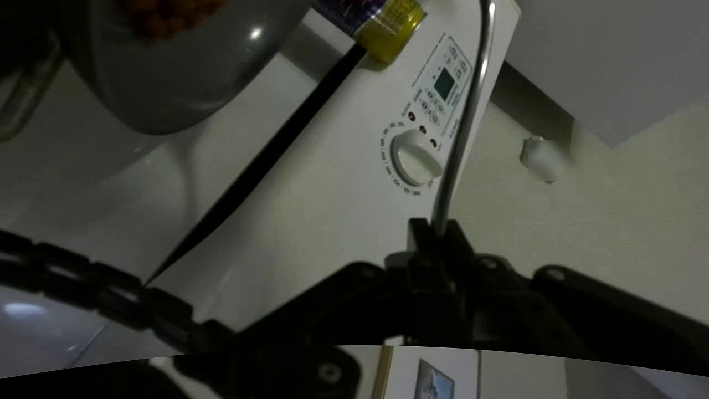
Is the point at (640, 251) at a shallower depth than the point at (328, 172)? Yes or no?
No.
Which of these two is further from the camera: the point at (390, 153), the point at (520, 290)? Answer in a sentence.
That's the point at (390, 153).
Farther one, the point at (174, 124) or the point at (492, 168)? Answer in a sentence.
It would be the point at (492, 168).
